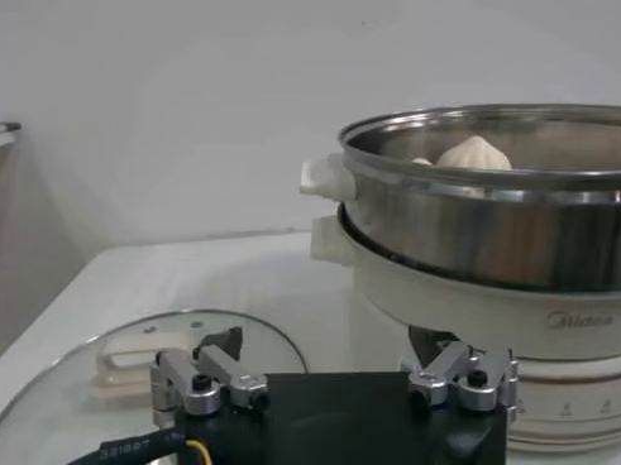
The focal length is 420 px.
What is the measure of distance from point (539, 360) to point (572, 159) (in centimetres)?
26.4

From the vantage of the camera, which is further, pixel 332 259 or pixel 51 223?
pixel 51 223

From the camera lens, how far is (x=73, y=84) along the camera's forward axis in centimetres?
63.3

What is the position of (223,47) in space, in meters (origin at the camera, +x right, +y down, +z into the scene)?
(-0.131, -0.278, 0.627)

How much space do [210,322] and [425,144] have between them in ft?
1.051

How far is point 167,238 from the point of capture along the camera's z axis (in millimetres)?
737

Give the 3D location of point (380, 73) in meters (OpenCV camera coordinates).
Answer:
(0.108, -0.247, 0.655)

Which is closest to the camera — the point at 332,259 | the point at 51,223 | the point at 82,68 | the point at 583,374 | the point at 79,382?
the point at 583,374

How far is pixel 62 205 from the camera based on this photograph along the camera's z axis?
70.3 cm

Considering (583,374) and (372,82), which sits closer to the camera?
(583,374)

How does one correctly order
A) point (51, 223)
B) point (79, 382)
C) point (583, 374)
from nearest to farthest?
point (583, 374), point (79, 382), point (51, 223)

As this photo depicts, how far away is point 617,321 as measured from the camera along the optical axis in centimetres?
25.6

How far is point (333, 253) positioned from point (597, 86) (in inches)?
23.39

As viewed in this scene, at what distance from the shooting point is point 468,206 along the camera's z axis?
252mm

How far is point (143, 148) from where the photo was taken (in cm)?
67.6

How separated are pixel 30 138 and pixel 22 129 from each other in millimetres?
17

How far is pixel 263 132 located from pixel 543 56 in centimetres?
45.0

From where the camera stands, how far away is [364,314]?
14.41 inches

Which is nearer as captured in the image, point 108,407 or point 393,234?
point 393,234

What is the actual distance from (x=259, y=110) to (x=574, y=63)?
49.7 cm

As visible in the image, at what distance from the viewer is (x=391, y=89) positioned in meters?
0.663

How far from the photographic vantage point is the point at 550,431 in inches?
11.27

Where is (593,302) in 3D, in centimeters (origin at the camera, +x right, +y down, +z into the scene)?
(16.7, 4.1, 24.7)
